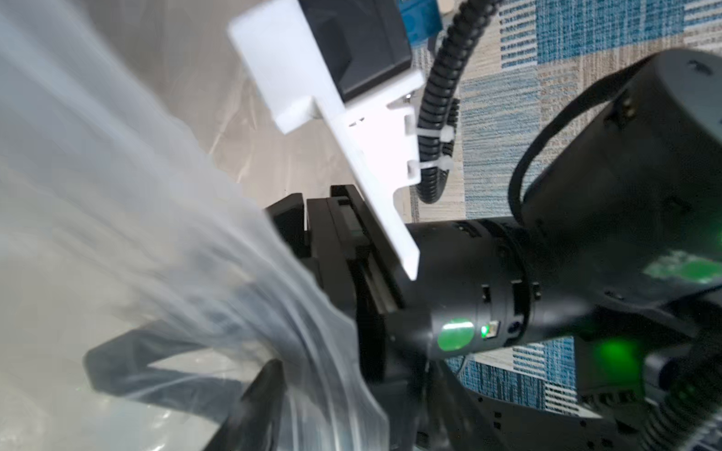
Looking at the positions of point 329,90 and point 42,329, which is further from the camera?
point 42,329

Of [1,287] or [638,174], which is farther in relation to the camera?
[1,287]

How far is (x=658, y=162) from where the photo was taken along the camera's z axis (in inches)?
3.03

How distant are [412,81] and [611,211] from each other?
69 millimetres

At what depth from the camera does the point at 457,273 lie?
0.117 m

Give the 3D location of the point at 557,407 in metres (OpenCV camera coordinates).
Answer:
(0.422, 0.362, 0.678)

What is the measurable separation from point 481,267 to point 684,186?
0.061m

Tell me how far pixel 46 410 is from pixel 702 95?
32.4 cm

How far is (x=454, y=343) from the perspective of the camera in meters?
0.117

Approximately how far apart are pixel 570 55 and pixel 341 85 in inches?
24.66

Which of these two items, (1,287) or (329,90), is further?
(1,287)

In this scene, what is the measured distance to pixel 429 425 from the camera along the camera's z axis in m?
0.097

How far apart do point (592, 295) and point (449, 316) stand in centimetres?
5.1

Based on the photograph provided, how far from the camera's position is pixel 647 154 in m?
0.079

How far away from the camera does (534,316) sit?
120mm

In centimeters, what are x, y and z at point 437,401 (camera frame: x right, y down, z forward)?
(2.1, 4.4, 8.7)

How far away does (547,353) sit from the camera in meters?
0.665

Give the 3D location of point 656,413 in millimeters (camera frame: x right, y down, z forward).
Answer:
(105, 62, 112)

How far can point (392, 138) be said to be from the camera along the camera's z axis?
0.099 metres

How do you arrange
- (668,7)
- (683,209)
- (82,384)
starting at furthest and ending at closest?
(668,7)
(82,384)
(683,209)

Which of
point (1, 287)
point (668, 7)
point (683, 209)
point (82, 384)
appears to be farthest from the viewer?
point (668, 7)

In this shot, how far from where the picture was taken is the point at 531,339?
0.127 m

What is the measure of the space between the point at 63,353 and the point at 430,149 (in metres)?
0.245
